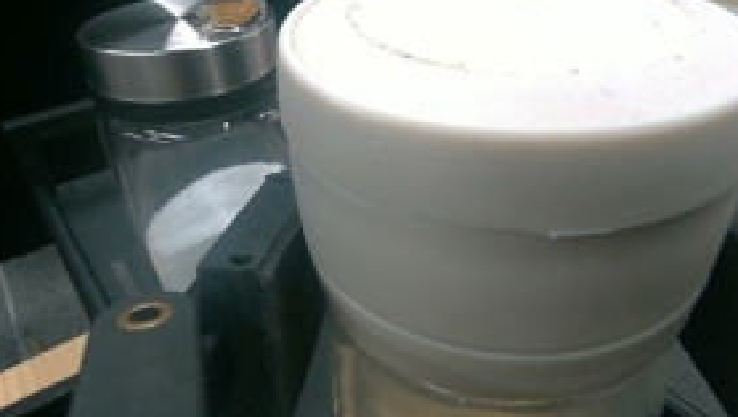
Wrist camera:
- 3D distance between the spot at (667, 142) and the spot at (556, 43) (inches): 0.7
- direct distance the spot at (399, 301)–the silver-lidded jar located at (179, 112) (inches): 6.4
